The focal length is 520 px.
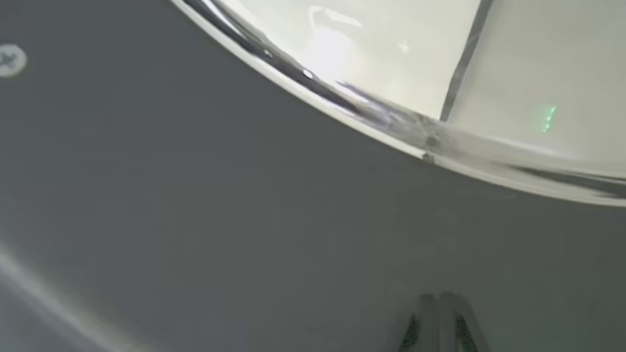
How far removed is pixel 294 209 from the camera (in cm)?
11.6

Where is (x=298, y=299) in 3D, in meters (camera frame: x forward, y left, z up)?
(0.106, 0.003, -0.025)

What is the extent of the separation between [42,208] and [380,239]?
67mm

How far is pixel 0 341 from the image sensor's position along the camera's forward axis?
0.342ft

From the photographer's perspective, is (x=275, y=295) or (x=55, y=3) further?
(x=55, y=3)

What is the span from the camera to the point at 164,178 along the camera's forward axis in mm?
117

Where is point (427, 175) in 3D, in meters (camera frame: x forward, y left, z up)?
(0.123, -0.027, 0.000)

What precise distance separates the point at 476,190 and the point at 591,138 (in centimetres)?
3.8

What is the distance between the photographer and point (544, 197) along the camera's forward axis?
0.394ft

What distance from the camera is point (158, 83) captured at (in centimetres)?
12.9

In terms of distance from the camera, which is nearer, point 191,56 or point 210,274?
point 210,274

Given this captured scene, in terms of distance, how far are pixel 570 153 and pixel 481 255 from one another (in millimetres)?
42

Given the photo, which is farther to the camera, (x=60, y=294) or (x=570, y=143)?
(x=570, y=143)

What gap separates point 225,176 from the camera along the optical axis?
4.67 inches

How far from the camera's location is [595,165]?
125 mm

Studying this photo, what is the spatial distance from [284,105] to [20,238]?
2.40 inches

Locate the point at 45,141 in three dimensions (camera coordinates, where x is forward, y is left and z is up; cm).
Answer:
(11.8, 5.4, 0.7)

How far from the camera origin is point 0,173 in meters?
0.114

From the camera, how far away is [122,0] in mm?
137

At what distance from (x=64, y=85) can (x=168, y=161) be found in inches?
1.09

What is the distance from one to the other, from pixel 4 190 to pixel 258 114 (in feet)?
0.172
